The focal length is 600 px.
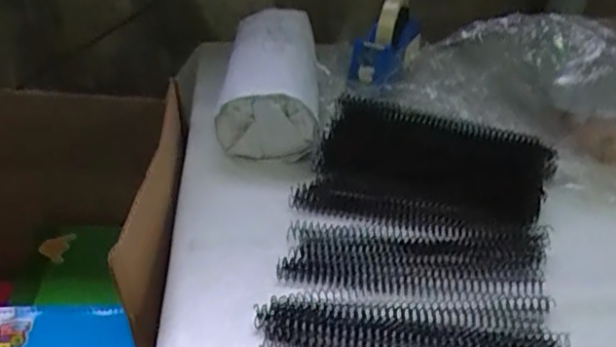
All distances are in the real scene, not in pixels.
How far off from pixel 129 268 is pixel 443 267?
266mm

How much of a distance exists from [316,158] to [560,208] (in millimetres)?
244

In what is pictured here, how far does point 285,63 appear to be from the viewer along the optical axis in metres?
0.686

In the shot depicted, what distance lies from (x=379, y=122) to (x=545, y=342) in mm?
303

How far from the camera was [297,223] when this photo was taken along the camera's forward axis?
0.554 metres

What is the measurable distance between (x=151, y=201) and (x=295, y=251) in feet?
0.451

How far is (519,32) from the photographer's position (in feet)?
2.075

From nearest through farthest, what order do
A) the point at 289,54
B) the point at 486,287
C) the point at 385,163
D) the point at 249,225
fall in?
the point at 486,287, the point at 249,225, the point at 385,163, the point at 289,54

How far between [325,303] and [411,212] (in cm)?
14.6

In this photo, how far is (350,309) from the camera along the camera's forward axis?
1.557 feet

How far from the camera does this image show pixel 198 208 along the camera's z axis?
0.593 m

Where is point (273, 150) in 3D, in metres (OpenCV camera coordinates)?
(-0.037, -0.025, 0.642)

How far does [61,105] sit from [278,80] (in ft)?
0.767

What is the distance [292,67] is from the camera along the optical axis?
2.273 feet

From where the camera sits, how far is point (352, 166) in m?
0.625

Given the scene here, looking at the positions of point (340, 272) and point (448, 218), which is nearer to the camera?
point (340, 272)

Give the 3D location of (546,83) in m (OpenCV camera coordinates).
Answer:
(0.253, -0.095, 0.646)

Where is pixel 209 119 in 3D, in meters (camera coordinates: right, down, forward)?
(-0.106, -0.058, 0.639)

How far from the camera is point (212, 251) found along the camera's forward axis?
0.521m

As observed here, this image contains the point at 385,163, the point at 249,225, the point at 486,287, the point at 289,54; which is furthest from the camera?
the point at 289,54

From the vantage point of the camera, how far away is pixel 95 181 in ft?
2.407

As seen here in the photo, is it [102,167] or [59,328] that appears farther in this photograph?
[102,167]

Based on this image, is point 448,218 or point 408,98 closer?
point 448,218
